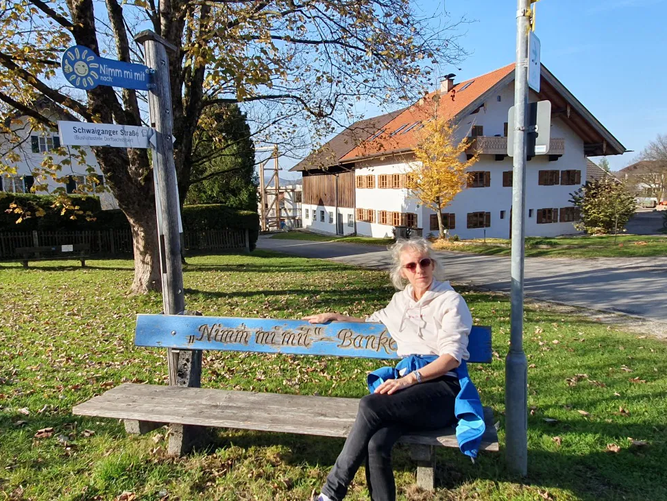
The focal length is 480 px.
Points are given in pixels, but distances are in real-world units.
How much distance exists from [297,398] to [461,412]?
4.03 ft

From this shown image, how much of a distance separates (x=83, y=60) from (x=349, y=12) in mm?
6440

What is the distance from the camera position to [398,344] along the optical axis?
3180mm

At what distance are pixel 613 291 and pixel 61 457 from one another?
36.9ft

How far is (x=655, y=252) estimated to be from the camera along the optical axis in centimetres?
1730

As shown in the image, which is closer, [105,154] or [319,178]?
[105,154]

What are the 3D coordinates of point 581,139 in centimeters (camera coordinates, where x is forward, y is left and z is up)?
(3318, -1710, 763)

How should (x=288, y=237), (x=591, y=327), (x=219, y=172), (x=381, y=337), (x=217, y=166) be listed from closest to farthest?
(x=381, y=337), (x=591, y=327), (x=219, y=172), (x=217, y=166), (x=288, y=237)

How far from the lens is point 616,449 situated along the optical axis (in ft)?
11.4

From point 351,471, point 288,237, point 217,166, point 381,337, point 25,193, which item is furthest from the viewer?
point 288,237

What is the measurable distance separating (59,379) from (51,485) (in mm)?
2218

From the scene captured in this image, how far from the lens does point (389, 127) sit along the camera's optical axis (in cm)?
3368

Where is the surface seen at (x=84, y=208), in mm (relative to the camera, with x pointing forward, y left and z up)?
(21456, 11259, 1906)

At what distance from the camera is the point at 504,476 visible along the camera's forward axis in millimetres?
3168

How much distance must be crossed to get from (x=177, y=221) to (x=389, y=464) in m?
2.58

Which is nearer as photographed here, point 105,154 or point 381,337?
point 381,337

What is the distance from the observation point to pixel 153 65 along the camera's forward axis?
3.97 meters

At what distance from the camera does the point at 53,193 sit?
28.5 ft

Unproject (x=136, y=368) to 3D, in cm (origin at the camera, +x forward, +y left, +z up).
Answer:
(541, 224, -135)

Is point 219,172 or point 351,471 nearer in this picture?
point 351,471

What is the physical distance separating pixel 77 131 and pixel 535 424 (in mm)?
4359

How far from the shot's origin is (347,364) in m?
5.66

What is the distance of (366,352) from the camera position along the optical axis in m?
3.34
